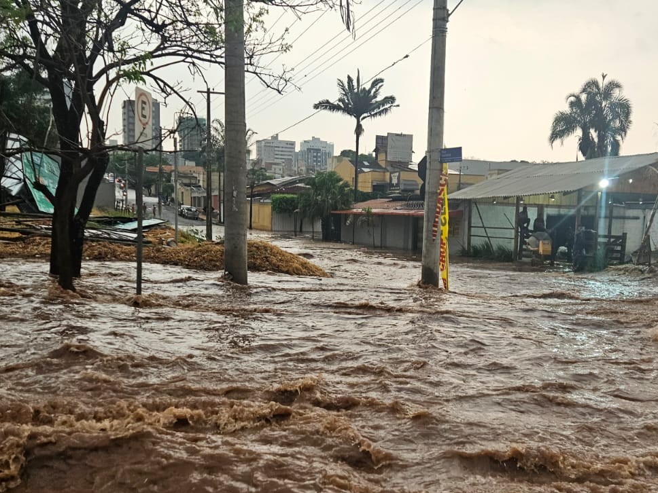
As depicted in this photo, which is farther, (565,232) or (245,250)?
(565,232)

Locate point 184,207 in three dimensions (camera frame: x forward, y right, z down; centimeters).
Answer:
(7122, -1606, -426)

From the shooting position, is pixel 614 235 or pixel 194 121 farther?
pixel 614 235

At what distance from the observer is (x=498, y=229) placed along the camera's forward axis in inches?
935

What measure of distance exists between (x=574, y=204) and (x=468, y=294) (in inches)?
517

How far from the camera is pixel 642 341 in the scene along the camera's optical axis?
693 cm

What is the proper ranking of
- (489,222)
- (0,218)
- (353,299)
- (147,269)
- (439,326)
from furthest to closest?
(489,222) > (0,218) > (147,269) > (353,299) > (439,326)

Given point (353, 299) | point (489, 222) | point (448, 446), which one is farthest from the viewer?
point (489, 222)

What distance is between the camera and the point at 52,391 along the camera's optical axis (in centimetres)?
433

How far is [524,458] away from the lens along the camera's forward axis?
3278 mm

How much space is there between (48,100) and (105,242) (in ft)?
62.4

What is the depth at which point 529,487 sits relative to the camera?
116 inches

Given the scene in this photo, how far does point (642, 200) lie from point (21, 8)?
21254mm

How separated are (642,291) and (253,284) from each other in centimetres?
805

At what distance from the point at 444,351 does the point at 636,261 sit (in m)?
14.4

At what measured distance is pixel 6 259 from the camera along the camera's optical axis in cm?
1221

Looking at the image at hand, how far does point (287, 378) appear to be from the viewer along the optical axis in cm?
487

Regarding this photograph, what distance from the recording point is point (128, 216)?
20865 millimetres

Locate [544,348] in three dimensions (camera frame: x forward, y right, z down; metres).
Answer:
(6.40, 2.32, 1.10)

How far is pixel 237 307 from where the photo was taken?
27.7 feet

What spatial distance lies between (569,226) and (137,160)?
17.6 m

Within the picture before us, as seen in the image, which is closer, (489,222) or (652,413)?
(652,413)

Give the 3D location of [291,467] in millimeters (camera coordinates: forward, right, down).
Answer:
(3164, -189, 1148)
